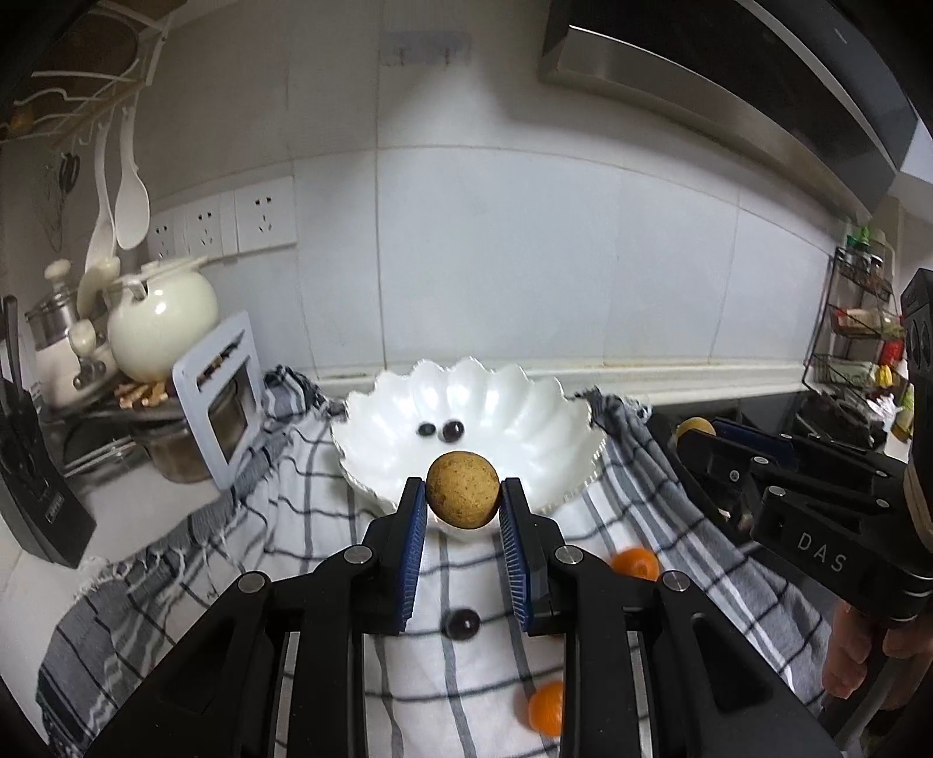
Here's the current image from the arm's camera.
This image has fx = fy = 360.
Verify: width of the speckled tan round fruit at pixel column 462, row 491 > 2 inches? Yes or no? no
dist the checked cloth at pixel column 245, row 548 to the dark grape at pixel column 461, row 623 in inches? approximately 8.6 inches
